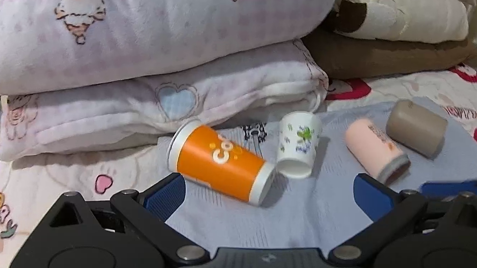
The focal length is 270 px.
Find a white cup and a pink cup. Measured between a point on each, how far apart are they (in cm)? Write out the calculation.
White cup: at (299, 143), depth ≈ 37.5 cm
Pink cup: at (374, 150), depth ≈ 37.6 cm
Gap across the image ≈ 11.6 cm
Depth gap = 37.6 - 37.5 = 0.1 cm
Total distance = √(gap across the image² + depth gap²) = √(11.6² + 0.1²) = 11.6 cm
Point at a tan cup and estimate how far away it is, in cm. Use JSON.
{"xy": [415, 129], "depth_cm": 41.4}
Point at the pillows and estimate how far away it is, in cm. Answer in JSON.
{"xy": [156, 11], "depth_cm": 31.2}
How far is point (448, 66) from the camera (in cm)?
71.6
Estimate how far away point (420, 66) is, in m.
0.677
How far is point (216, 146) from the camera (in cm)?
34.6
